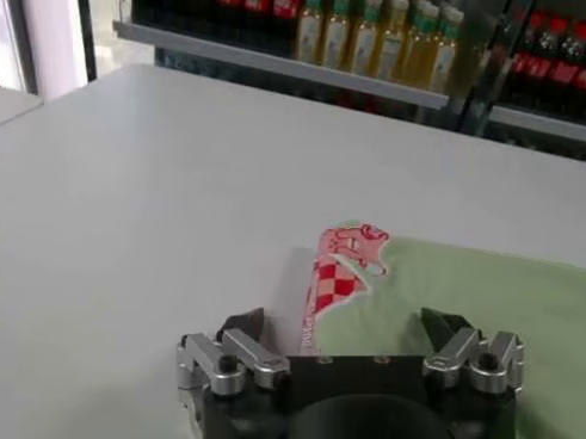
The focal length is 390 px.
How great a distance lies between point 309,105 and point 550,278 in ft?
1.241

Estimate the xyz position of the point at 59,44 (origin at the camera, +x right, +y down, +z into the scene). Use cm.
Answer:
(-95.8, -71.8, 168.8)

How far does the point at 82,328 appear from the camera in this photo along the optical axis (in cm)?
21.6

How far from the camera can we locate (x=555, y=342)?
0.244 metres

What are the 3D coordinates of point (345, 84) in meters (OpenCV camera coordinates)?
(0.142, -0.362, 1.044)

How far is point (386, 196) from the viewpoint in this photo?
1.268ft

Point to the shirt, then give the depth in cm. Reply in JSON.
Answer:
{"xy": [535, 323], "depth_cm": 25.6}

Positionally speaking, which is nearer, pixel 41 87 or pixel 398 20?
pixel 398 20

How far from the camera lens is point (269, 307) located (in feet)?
0.811

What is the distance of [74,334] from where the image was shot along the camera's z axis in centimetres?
21.3

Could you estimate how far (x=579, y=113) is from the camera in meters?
1.053

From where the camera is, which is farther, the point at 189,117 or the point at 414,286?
the point at 189,117

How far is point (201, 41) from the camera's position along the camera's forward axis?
102.2 cm

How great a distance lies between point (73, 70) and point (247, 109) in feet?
5.237

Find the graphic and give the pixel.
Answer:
[338,265]

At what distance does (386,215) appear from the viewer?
14.05 inches

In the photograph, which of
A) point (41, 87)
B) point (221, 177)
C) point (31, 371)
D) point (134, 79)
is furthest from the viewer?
point (41, 87)

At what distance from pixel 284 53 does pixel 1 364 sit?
0.995 m

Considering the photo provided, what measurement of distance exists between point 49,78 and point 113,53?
1.361 ft
